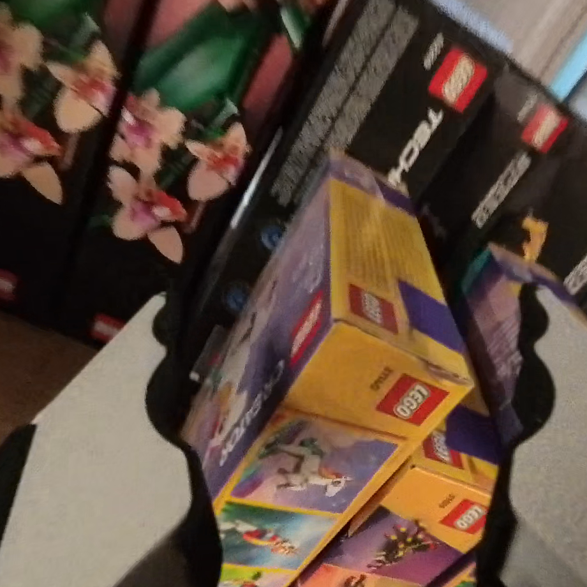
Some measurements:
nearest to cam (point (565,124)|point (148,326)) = Point (148,326).
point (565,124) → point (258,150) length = 6.4 in.
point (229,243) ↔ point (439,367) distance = 6.8 in.
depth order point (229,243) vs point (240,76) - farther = Point (229,243).
